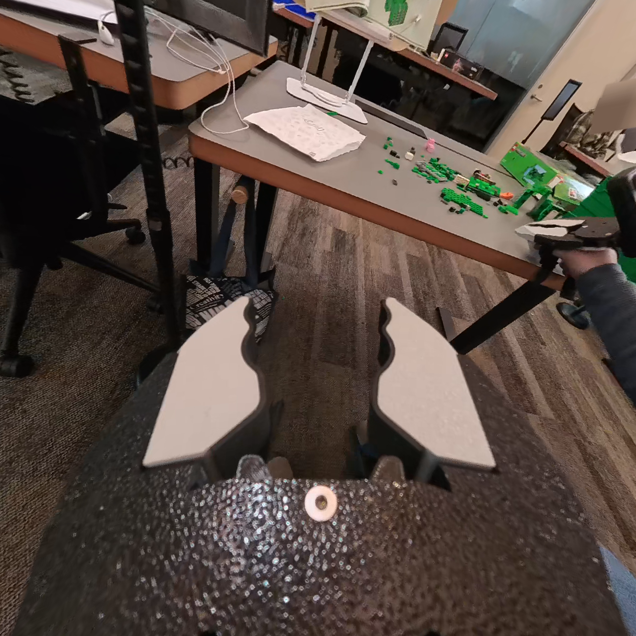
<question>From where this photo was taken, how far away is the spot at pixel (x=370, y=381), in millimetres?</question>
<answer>1067 millimetres</answer>
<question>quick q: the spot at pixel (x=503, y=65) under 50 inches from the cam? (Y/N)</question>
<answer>N</answer>
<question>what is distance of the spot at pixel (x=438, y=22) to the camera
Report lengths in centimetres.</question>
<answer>148.6 centimetres</answer>
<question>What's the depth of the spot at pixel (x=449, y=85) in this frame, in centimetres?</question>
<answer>167.9 centimetres</answer>
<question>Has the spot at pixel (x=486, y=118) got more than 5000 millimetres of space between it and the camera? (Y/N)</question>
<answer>N</answer>
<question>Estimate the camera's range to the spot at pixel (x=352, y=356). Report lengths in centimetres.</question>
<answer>111.5 centimetres</answer>
